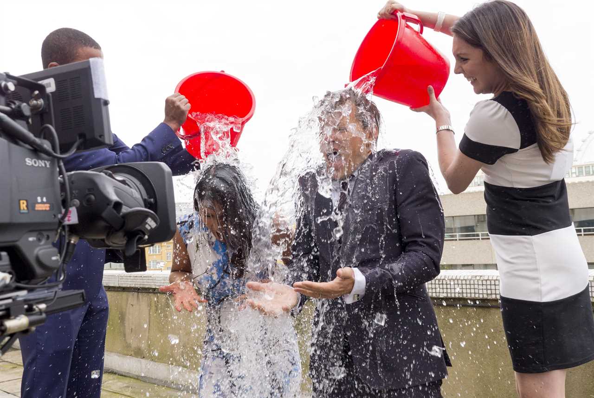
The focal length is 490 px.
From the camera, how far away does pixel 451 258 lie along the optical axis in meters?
37.2

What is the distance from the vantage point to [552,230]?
71.1 inches

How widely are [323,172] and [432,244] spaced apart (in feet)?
1.96

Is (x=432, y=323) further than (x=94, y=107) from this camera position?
Yes

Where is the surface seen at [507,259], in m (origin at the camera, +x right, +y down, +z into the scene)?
(0.80, 0.23, 1.87)

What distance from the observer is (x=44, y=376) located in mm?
2186

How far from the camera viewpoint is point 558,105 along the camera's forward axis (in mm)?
1844

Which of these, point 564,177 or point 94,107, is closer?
point 94,107

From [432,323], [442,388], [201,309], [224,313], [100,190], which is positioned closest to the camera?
[100,190]

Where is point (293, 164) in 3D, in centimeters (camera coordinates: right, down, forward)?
(-2, -18, 254)

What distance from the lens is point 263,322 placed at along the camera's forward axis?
2.54 m

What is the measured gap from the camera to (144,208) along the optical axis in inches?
59.2

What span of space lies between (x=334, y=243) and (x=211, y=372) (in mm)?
940

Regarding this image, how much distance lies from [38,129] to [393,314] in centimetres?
131

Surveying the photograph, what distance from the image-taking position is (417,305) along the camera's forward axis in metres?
1.81

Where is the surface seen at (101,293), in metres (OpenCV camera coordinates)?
(-1.04, 0.50, 2.60)

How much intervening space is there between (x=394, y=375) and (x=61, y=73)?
145cm

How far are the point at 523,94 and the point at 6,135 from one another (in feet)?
5.51

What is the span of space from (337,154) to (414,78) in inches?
24.4

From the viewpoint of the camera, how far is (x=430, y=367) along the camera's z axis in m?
1.71

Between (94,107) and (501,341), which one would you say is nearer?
(94,107)

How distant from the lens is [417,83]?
7.72 ft

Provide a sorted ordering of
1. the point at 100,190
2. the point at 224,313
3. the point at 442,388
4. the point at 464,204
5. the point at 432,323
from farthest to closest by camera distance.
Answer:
the point at 464,204 → the point at 442,388 → the point at 224,313 → the point at 432,323 → the point at 100,190
